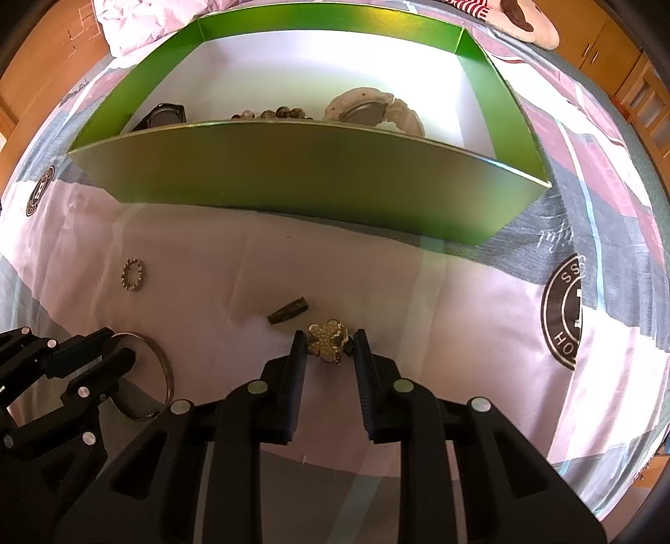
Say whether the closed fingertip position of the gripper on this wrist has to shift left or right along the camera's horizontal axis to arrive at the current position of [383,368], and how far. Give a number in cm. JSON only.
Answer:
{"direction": "right", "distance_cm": 1.9}

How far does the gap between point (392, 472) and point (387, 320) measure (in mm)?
88

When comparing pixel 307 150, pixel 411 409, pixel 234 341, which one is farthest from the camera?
pixel 234 341

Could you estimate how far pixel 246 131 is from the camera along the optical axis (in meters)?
0.084

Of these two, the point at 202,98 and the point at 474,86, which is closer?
the point at 474,86

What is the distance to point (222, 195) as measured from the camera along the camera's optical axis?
13.4 centimetres

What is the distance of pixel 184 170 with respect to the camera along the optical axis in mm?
111

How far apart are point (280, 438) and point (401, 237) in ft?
0.393

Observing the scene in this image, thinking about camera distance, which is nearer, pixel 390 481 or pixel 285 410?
pixel 285 410

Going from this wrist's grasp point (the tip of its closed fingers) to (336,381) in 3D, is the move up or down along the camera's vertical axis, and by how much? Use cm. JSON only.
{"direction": "down", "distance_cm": 1.8}

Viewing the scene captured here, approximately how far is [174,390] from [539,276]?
0.245 m

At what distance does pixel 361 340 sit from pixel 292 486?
9.3 centimetres

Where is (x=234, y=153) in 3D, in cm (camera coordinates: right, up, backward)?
(-4.2, 5.2, -9.8)

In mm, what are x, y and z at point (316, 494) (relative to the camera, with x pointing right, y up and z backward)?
(-8, -122, -103)

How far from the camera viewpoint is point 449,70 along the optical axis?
181 millimetres

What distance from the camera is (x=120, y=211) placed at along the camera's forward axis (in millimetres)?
150

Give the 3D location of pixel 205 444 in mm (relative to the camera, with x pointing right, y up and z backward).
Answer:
(-41, -56, -63)

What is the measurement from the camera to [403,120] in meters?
0.148

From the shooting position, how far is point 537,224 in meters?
0.148

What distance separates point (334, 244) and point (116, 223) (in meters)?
0.170

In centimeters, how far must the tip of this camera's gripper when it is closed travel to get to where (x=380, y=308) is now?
3.1

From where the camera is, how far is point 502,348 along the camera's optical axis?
0.412 ft

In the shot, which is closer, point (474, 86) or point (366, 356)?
point (366, 356)

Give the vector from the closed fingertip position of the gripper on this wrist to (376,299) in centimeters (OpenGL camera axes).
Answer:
(2.3, 2.3, -0.5)

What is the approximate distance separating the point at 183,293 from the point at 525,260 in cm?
22.1

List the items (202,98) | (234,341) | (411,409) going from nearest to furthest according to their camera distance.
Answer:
(411,409), (234,341), (202,98)

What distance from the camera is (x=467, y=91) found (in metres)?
0.152
